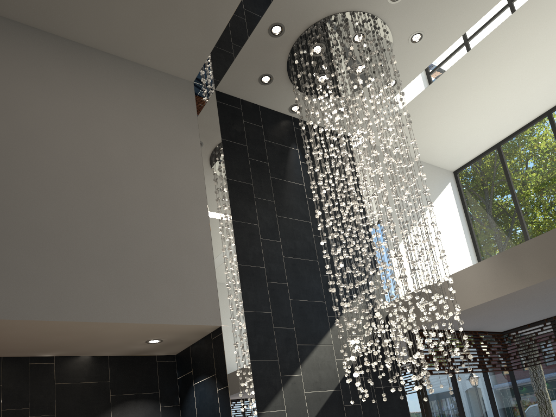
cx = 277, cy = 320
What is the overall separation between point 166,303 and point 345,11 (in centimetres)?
374

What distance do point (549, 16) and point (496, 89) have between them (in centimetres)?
117

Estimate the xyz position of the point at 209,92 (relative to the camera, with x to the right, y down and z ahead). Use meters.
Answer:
(-0.86, -2.88, 5.88)

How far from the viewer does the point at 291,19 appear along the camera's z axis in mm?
5130

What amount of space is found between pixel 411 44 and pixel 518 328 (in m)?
4.60

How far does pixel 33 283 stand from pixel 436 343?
368 cm

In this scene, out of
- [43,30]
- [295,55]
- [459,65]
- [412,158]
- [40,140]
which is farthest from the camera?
[412,158]

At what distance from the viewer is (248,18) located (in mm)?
5035

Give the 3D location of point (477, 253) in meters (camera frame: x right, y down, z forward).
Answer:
(3.53, -1.20, 8.27)

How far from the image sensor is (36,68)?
4659mm

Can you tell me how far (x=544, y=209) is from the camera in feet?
24.2

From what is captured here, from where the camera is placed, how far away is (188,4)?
4.78m

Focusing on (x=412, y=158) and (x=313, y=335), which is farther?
(x=412, y=158)

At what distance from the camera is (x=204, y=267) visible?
5057mm

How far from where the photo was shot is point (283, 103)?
20.9 feet

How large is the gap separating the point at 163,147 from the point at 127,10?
1.33m

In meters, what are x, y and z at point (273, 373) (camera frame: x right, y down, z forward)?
(-0.05, 0.58, 5.14)

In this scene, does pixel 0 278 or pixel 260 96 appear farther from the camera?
pixel 260 96

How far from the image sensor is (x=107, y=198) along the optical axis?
15.3 ft

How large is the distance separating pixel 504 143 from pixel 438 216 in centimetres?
165

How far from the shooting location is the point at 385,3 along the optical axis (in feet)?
16.7

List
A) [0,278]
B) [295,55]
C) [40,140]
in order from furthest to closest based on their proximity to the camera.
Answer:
[295,55] > [40,140] > [0,278]

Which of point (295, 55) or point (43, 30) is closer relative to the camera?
point (43, 30)
